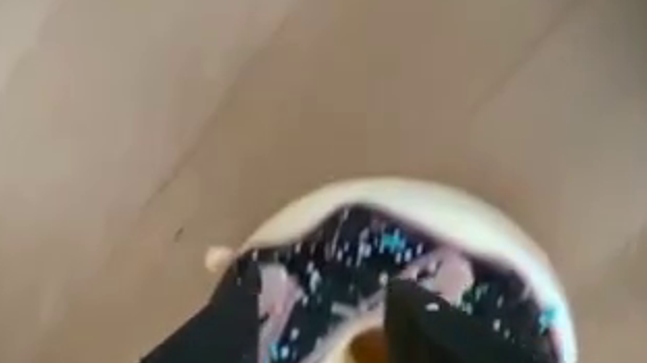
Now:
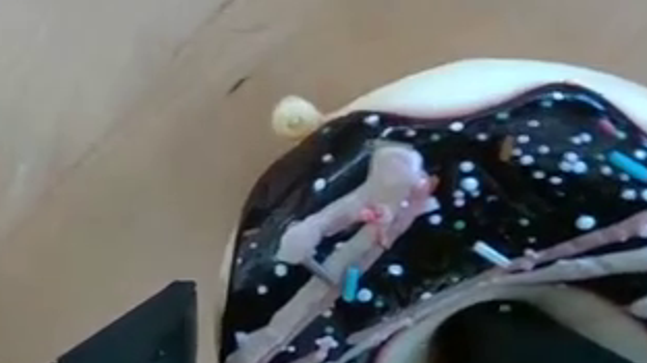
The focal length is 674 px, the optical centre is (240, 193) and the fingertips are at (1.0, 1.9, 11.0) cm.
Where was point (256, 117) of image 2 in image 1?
[192, 255]
